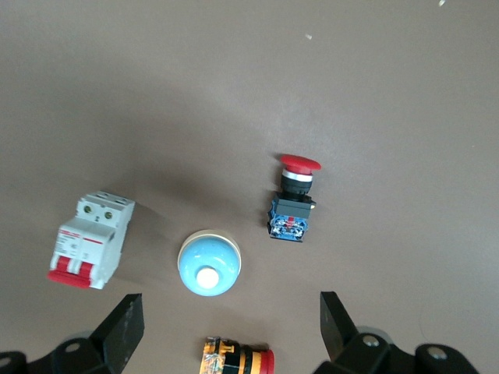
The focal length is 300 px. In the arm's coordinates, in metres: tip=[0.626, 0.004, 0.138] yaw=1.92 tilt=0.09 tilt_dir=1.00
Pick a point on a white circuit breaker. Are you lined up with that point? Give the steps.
White circuit breaker: at (87, 252)
Going straight down, the gripper lands at: (230, 220)
Gap right in the image ≈ -0.112 m
Gap up in the image ≈ -0.004 m
Image right, in the arm's axes = (cos(yaw), sin(yaw)) = (cos(1.92), sin(1.92)) = (-0.342, 0.940)
Image up, in the arm's axes = (-sin(yaw), cos(yaw)) = (-0.940, -0.342)
Move = gap right × image right + gap up × image up = -0.112 × (-0.342, 0.940) + (-0.004) × (-0.940, -0.342) = (0.042, -0.104) m
Target = tip + move = (0.626, 0.004) + (0.042, -0.104) = (0.668, -0.100) m
Distance to move = √(0.042² + (-0.104)²) = 0.112 m
Lined up (within 0.02 m)? 0.112 ≥ 0.02, so no
